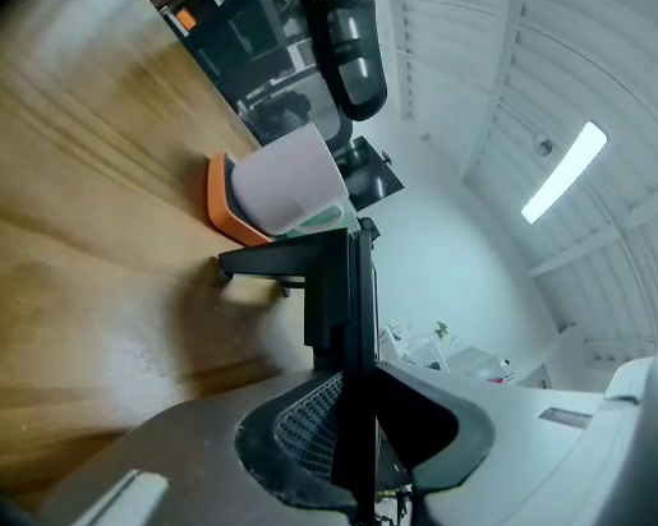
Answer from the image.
Straight-line distance, the handset seen at [357, 312] to point [188, 374]: 87 mm.
Measured from the camera, the closer of point [188, 374] and point [461, 169] is point [188, 374].
From the viewpoint of this photo, point [193, 310] is 93 mm away.
From the lens, the handset seen at [357, 312] is about 99 mm away.
